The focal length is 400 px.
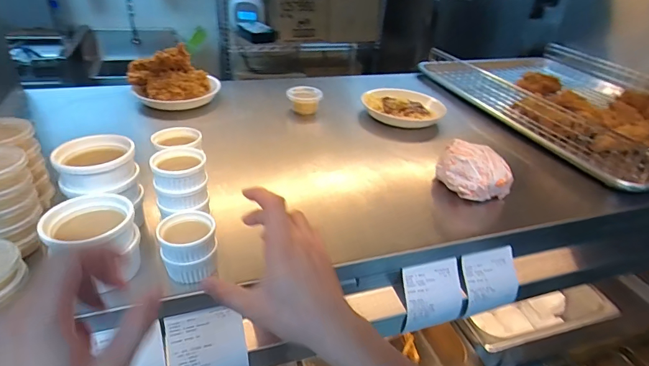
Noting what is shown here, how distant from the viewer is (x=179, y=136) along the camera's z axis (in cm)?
47.9

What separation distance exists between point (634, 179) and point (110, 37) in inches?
93.94

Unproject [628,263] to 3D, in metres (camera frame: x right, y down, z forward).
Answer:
(0.677, 0.179, 0.883)

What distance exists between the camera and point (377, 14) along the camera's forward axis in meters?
2.111

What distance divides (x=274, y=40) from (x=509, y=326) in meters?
1.724

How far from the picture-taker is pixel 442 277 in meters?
0.505

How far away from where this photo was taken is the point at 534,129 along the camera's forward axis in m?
0.785

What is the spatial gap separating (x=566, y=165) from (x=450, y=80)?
382 millimetres

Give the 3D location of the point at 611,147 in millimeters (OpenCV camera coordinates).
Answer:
(478, -60, 661)

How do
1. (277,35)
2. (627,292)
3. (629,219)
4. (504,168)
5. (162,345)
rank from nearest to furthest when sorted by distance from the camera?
(162,345)
(504,168)
(629,219)
(627,292)
(277,35)

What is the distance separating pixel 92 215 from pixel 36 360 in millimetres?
224

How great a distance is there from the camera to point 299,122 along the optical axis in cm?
78.6

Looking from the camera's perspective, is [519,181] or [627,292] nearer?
[519,181]

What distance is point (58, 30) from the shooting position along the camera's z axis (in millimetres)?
1890

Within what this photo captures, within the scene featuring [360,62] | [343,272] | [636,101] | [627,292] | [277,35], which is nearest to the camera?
[343,272]

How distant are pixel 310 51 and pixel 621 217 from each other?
6.123 ft

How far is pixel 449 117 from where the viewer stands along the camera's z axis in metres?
1.005

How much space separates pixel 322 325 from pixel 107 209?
0.260 meters

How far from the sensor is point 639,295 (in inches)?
41.81

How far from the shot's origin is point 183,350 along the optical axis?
0.412 metres

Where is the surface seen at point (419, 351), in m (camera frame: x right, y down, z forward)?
(0.201, 0.355, 0.836)

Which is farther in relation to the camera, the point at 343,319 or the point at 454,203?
the point at 454,203

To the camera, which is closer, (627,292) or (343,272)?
(343,272)
